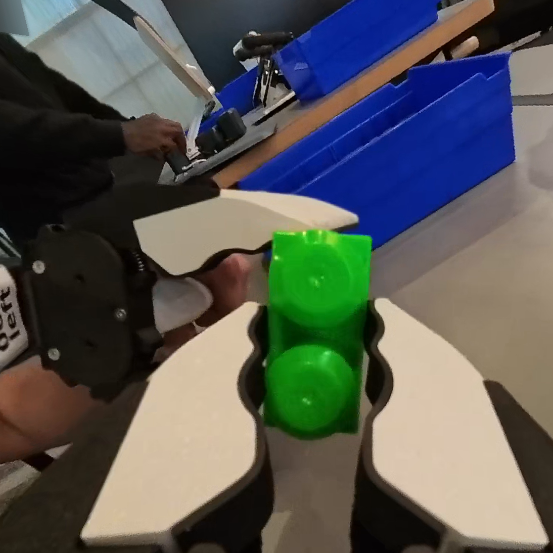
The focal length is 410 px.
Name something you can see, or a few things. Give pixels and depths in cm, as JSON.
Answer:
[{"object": "green two-stud block", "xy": [315, 333], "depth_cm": 11.9}]

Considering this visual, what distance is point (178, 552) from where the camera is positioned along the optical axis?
0.059 meters

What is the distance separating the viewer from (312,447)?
10.45 inches

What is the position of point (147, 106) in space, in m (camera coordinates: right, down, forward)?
(-1.344, -1.772, 4.938)

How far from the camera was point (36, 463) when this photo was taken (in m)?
0.650

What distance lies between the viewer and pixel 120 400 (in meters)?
0.087

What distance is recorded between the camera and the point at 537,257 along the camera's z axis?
0.979 ft

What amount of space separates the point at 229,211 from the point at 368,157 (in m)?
0.265

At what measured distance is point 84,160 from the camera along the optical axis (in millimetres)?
964

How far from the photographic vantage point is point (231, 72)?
12.554 ft

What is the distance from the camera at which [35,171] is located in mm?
949

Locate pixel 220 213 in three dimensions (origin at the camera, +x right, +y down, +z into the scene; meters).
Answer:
(-0.021, -0.023, 0.173)
